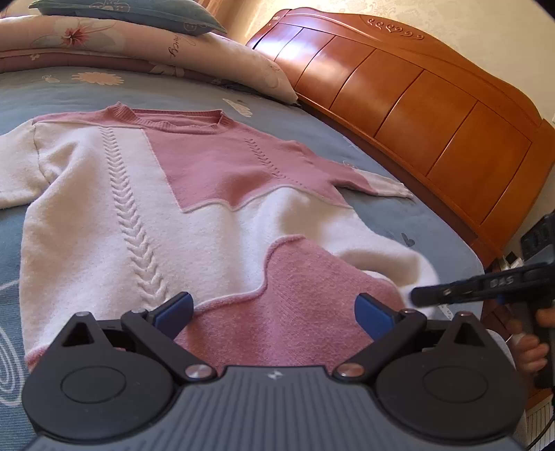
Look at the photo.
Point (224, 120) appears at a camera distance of 18 inches.
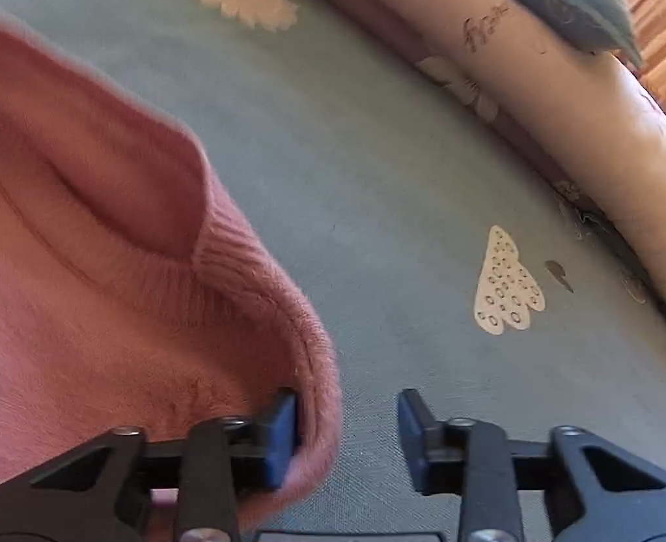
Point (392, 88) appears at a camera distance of 19 inches.
